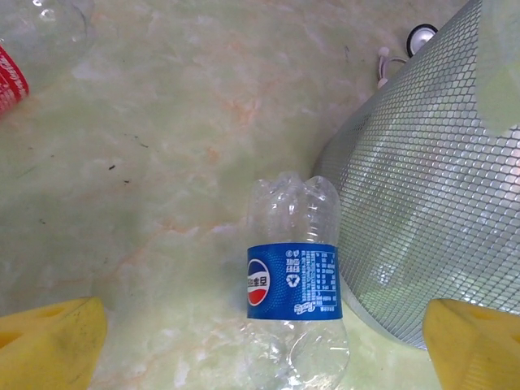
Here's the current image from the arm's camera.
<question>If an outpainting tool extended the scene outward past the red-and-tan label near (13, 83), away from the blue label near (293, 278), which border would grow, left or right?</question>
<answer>left</answer>
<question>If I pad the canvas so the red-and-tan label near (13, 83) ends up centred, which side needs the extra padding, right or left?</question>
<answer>left</answer>
